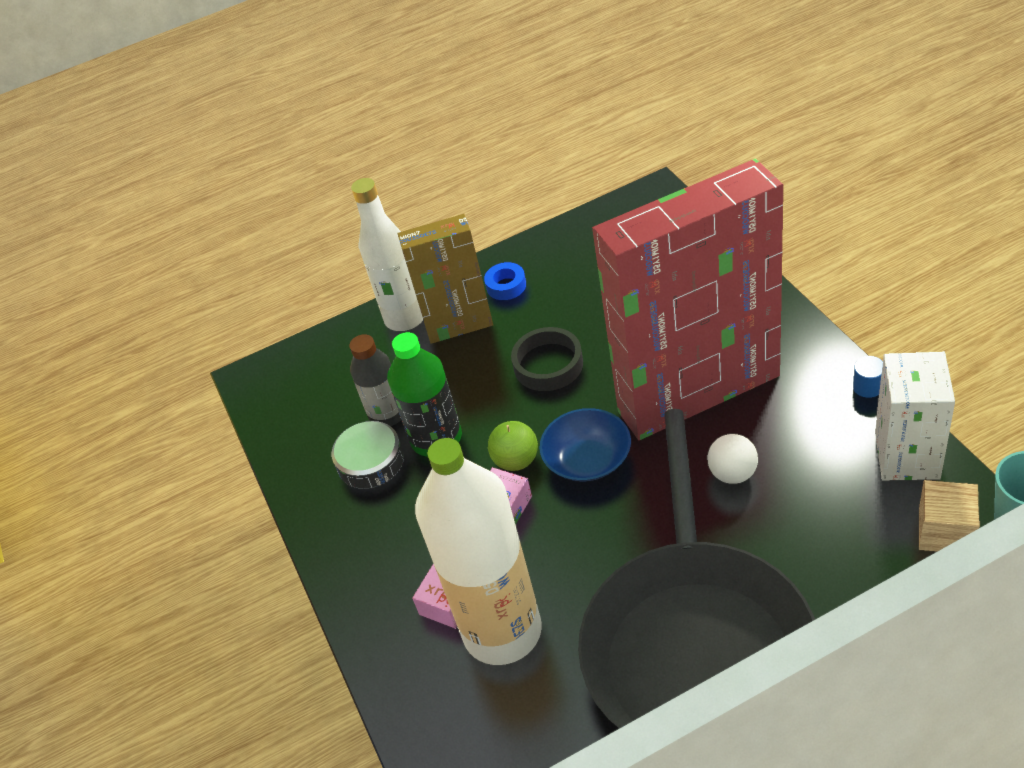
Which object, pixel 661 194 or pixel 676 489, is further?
pixel 661 194

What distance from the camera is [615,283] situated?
1217 millimetres

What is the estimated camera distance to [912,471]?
50.59 inches

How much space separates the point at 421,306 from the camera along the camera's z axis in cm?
151.3

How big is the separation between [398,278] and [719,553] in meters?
0.572

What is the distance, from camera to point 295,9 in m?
3.514

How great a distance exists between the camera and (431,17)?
3.354m

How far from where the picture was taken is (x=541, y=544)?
1.318 m

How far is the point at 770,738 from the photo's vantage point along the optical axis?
2.097 feet

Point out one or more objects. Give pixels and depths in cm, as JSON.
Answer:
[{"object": "box", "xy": [446, 278], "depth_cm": 149.0}, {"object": "bowl", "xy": [585, 444], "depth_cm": 140.1}]

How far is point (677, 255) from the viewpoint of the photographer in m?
1.213

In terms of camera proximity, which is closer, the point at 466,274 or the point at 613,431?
the point at 613,431

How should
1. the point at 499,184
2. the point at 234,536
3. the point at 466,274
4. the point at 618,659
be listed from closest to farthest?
the point at 618,659 → the point at 466,274 → the point at 234,536 → the point at 499,184

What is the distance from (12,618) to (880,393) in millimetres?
1645

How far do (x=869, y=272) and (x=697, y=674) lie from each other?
1.429m

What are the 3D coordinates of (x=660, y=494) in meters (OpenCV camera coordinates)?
(0.173, 0.128, 1.339)

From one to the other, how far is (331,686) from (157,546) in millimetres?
497

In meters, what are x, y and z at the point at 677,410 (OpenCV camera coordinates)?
(0.190, 0.030, 1.322)
